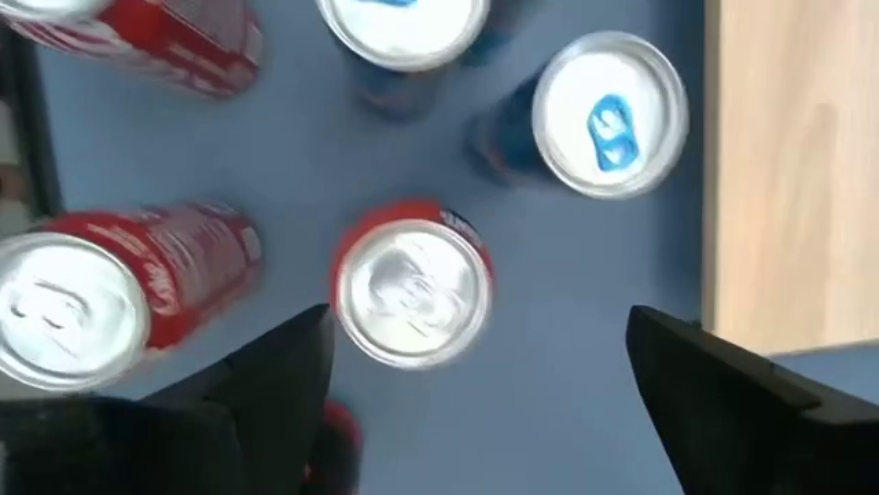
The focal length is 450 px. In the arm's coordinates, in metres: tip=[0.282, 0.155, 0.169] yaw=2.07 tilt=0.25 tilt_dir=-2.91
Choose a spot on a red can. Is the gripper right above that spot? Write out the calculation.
Red can: pixel (414, 290)
Going straight down, the gripper lands at: (466, 285)
Offset right in the image ≈ -0.018 m
Offset up in the image ≈ -0.002 m
Image right, in the arm's axes = (cos(yaw), sin(yaw)) = (cos(2.07), sin(2.07)) = (-0.479, 0.878)
Image up, in the arm's axes = (-sin(yaw), cos(yaw)) = (-0.878, -0.479)
Move = offset right × image right + offset up × image up = -0.018 × (-0.479, 0.878) + (-0.002) × (-0.878, -0.479) = (0.010, -0.015) m
Target = tip + move = (0.282, 0.155) + (0.010, -0.015) = (0.292, 0.140) m
Distance to move = √(0.010² + (-0.015)²) = 0.018 m
Lined up (within 0.02 m)? 0.018 < 0.02, so yes
